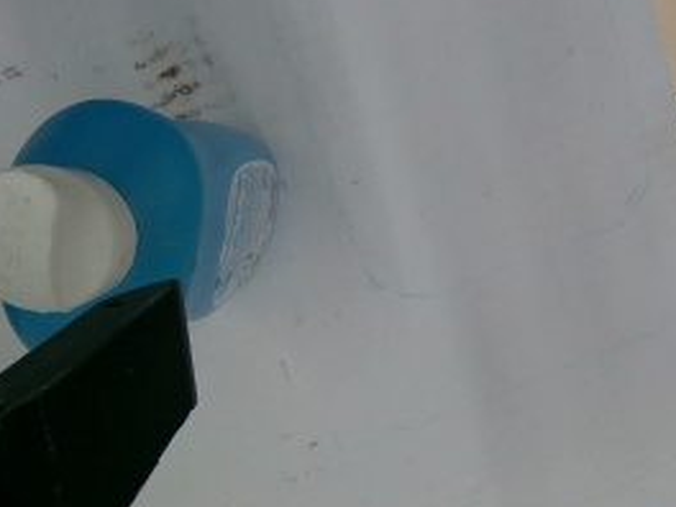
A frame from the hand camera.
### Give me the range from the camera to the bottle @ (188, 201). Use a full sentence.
From the lens, the bottle @ (188, 201) is about 16 cm away.

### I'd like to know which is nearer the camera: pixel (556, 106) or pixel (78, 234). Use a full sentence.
Of pixel (78, 234) and pixel (556, 106), the one nearer the lens is pixel (78, 234).

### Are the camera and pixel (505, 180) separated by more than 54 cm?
No

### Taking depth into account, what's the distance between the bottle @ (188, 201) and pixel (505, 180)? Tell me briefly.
Straight-line distance, the bottle @ (188, 201) to pixel (505, 180): 20 cm.

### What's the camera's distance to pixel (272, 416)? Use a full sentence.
Pixel (272, 416) has a depth from the camera of 33 cm.

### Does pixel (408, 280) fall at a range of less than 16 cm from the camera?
No

